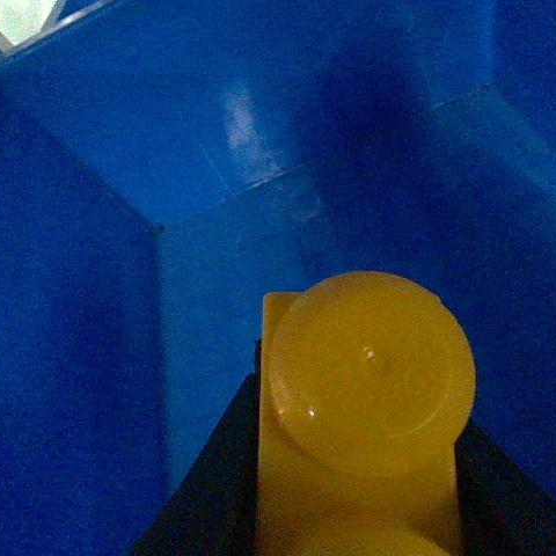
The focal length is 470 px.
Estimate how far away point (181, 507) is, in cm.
6.3
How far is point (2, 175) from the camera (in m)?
0.27
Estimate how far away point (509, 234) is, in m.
0.30
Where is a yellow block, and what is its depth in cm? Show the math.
Location: (359, 405)
Opposite edges: (260, 412), (468, 417)
Size in pixels = √((468 - 260)² + (417 - 412)²) = 208 px
True size ≈ 3.1 cm
Depth = focal length × true size / size in pixels = 470 × 3.1 / 208 = 7.0 cm
